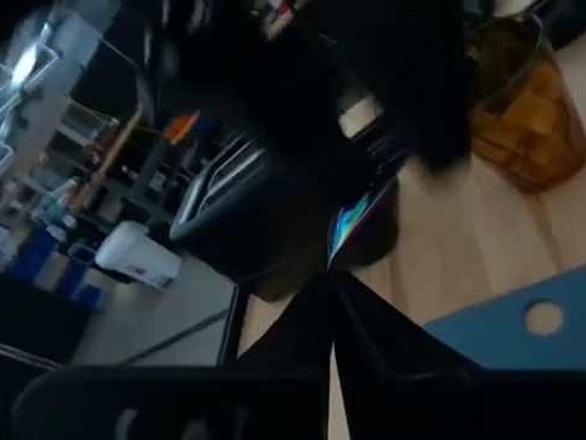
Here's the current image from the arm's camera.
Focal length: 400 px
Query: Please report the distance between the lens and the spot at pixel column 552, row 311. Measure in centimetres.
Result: 25.6 cm.
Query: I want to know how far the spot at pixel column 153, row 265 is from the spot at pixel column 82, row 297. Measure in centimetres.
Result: 199.3 cm.
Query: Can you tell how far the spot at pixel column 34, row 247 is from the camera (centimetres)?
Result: 478.2 cm.
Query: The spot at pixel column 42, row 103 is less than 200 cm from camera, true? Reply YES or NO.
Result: NO.
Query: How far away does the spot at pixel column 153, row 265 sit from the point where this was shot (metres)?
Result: 3.502 m.
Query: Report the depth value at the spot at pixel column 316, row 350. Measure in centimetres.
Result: 6.4 cm.
